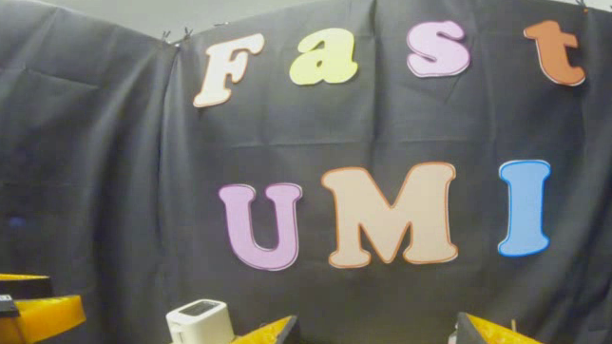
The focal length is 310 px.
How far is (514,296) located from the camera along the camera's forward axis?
66.4 cm

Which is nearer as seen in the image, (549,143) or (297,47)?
(549,143)

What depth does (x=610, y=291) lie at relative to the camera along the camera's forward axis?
52.9cm

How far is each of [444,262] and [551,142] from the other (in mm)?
542

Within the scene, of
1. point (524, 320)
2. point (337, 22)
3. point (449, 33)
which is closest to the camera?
point (524, 320)

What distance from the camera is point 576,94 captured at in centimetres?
67.8

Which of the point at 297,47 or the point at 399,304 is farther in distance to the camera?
the point at 297,47

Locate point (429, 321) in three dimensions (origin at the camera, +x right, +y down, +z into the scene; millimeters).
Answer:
(346, 507, 743)

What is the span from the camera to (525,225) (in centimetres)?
68.7

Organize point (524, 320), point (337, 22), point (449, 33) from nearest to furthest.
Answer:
point (524, 320) < point (449, 33) < point (337, 22)

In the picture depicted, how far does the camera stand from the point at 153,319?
86.7 centimetres

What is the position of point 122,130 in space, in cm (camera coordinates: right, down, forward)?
(-67.5, -17.8, 94.7)

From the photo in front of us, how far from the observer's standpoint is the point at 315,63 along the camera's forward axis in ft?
3.25

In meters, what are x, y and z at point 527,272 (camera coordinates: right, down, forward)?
(0.633, 0.330, 0.662)

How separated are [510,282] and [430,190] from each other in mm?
405

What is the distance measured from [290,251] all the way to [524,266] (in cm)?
71.7

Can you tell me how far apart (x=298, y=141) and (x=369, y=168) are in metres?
0.24

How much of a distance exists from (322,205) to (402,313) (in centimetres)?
44.1

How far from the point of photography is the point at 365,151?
882mm

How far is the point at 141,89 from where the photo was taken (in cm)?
105.5

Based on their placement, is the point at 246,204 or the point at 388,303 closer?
the point at 388,303

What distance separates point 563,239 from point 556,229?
45 millimetres

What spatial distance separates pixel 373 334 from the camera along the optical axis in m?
0.79
